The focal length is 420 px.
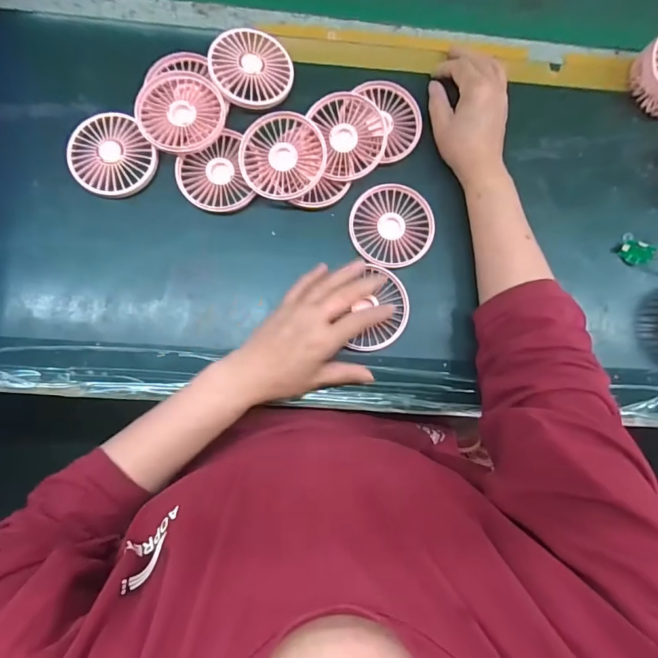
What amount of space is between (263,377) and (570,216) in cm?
38.7

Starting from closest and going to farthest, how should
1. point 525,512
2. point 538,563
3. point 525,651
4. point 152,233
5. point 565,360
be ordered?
point 525,651 → point 538,563 → point 525,512 → point 565,360 → point 152,233

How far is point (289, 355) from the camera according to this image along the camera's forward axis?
37.9cm

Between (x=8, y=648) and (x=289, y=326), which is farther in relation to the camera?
(x=289, y=326)

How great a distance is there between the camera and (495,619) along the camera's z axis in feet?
0.63

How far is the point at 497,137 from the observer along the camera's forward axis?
42.1cm

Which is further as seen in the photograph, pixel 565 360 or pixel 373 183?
pixel 373 183

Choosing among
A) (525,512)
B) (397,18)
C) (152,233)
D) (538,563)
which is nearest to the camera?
(538,563)

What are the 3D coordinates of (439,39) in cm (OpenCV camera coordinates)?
(12.7, -33.3, 47.9)

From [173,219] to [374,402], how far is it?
0.930 ft

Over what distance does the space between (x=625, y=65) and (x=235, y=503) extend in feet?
2.05

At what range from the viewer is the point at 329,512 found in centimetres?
25.0

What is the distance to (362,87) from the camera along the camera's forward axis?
0.46m

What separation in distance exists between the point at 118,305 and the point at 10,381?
0.12 m

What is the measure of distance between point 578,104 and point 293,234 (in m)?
0.37

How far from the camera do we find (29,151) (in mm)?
438

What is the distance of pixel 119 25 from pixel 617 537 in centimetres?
62.4

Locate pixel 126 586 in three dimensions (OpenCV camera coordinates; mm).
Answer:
(-112, 142, 230)

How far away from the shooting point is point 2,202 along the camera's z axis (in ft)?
1.40

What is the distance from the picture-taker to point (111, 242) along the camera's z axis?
1.413 ft

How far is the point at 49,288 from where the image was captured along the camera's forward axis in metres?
0.42

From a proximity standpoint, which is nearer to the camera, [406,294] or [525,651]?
[525,651]

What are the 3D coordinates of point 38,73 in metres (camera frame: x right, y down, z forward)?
(-0.313, -0.275, 0.448)
